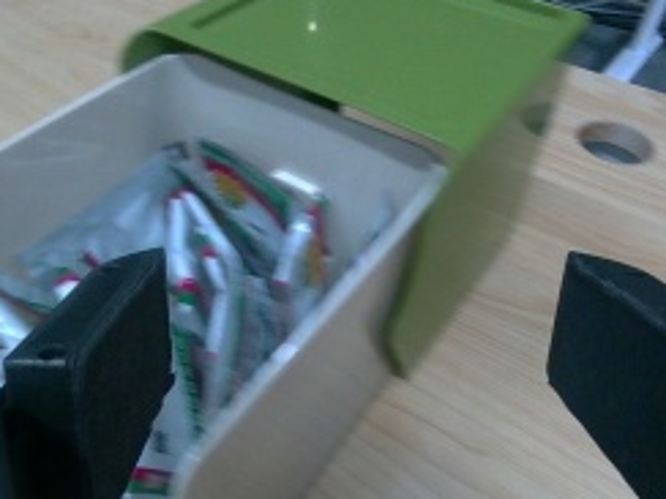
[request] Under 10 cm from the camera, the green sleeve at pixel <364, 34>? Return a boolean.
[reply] False
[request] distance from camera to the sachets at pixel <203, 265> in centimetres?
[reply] About 21.9 cm from the camera.
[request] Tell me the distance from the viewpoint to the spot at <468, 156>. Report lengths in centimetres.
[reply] That's 18.8 cm.
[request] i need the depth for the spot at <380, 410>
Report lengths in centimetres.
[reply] Roughly 26.3 cm.
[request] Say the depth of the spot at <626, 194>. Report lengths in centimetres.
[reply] Approximately 37.5 cm.
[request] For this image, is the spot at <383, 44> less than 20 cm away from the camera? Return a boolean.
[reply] False
